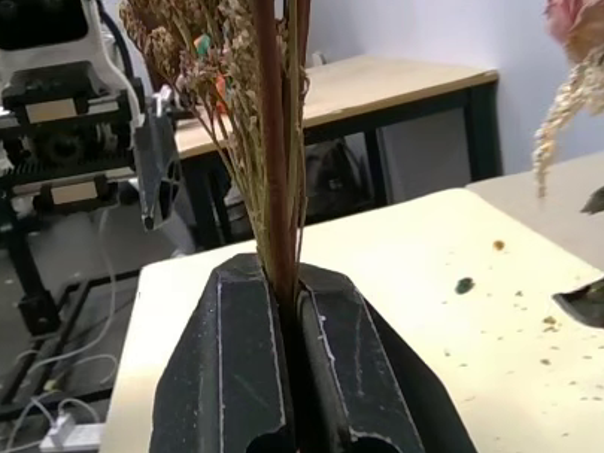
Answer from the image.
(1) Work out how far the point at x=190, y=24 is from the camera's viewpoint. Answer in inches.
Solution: The depth is 3.5 in.
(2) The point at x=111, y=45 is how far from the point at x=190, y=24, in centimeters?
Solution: Best guess: 16.8 cm.
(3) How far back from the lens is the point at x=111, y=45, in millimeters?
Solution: I'd estimate 238 mm.
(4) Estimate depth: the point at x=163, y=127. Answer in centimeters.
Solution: 24.6 cm, roughly.
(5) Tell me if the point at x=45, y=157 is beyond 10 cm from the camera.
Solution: yes
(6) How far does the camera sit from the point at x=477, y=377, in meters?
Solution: The depth is 0.401 m.
